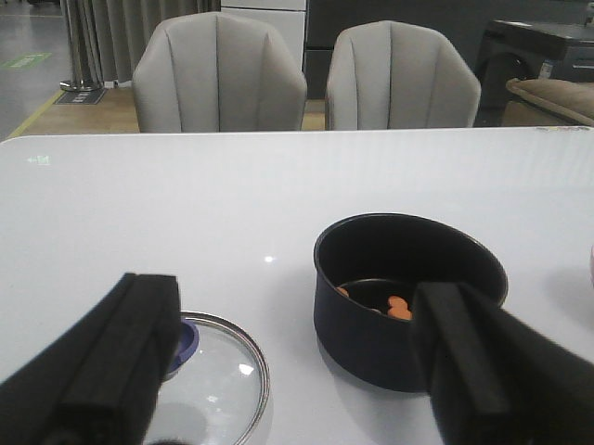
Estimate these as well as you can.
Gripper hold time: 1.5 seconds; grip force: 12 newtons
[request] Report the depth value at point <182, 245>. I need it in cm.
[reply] 56.8 cm
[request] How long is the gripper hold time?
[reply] The gripper hold time is 1.5 seconds.
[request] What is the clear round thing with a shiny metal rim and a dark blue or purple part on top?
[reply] It looks like a glass pot lid.
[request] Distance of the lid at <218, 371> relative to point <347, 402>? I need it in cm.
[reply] 11.4 cm
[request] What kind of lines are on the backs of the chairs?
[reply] Vertical seam lines
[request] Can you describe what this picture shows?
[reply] A white table holds a black round container with orange items inside and a clear round piece with a metal rim, with two pale chairs behind it and blurry dark gripper fingers in front.
